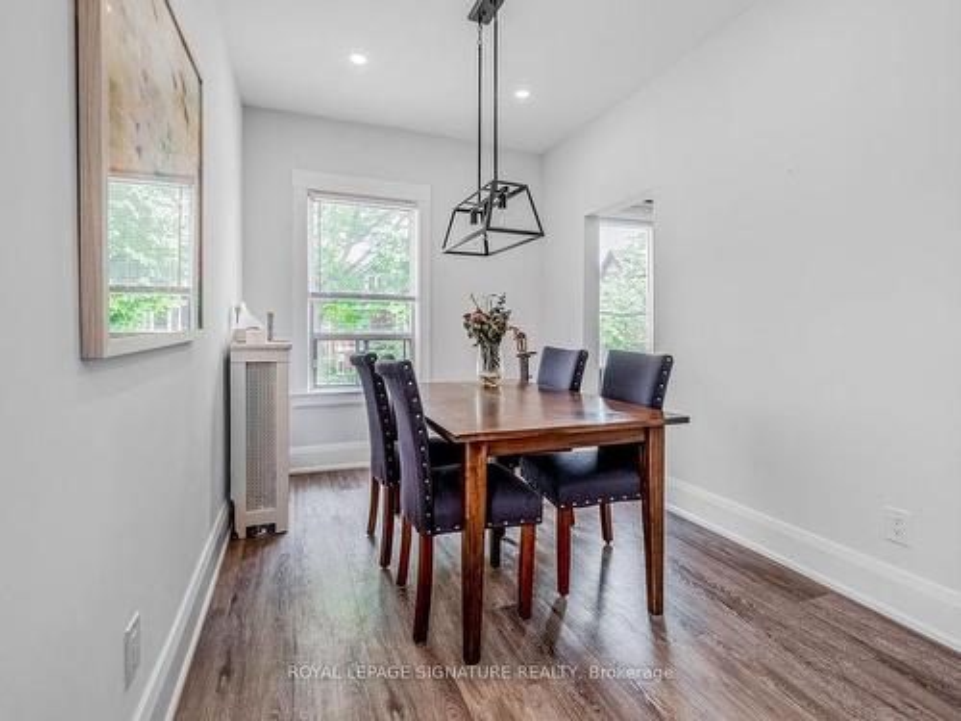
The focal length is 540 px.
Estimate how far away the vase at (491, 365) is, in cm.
308.0
